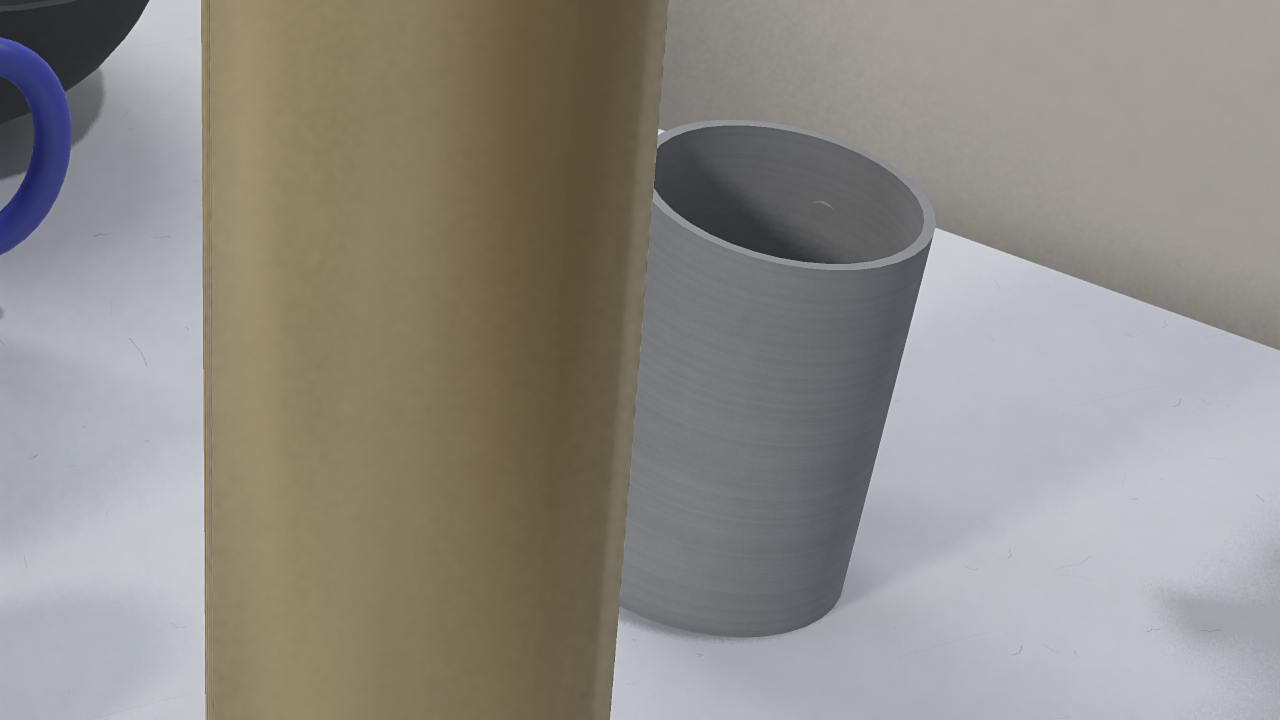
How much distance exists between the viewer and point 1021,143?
1.582 metres

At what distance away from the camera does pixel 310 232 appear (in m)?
0.595

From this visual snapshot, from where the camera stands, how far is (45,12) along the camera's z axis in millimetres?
1201

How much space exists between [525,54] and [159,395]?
600 mm

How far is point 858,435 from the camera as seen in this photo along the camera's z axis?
109.6 centimetres

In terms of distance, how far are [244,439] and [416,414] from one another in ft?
0.106

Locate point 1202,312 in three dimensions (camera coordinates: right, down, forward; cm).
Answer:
(20.3, -1.7, 158.3)

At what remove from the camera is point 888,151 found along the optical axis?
1604 millimetres

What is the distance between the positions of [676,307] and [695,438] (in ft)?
0.113

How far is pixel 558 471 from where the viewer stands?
628 millimetres

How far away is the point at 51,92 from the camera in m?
1.138

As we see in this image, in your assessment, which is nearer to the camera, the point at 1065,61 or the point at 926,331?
the point at 926,331

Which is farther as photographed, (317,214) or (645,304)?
(645,304)

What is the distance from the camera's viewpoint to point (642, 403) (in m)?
1.089

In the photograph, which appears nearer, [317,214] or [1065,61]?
[317,214]

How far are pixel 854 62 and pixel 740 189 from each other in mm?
473

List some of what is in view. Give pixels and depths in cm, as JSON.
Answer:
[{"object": "mug", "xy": [764, 371], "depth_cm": 107.2}]

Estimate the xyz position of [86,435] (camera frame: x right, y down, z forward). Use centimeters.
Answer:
(-14.3, 2.0, 113.5)
